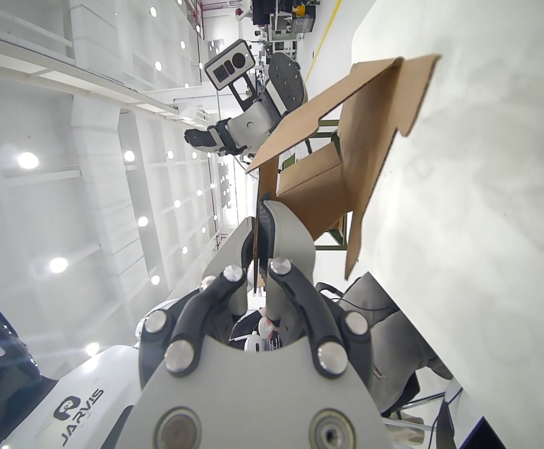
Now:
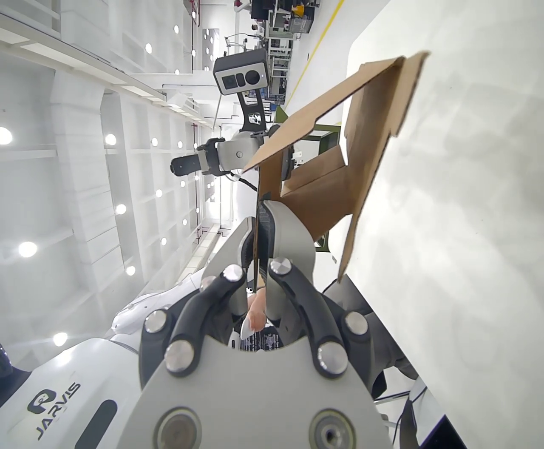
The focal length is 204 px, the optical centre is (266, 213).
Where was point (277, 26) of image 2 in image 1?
[279, 28]
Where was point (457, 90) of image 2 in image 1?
[465, 66]
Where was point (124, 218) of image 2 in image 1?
[147, 230]
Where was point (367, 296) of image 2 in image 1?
[392, 295]
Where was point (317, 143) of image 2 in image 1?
[328, 139]
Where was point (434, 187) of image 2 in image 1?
[451, 171]
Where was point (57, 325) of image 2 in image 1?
[89, 335]
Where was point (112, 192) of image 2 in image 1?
[134, 206]
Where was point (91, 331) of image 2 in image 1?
[121, 339]
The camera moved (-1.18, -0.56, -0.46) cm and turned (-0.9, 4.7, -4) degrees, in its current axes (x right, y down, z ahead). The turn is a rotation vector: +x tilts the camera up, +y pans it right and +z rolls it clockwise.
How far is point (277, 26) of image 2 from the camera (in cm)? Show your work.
In image 1: (279, 28)
Lens distortion: too large to triangulate
Estimated depth ≈ 309.0 cm
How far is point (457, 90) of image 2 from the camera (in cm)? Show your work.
In image 1: (465, 66)
Lens distortion: too large to triangulate
Estimated depth ≈ 22.4 cm
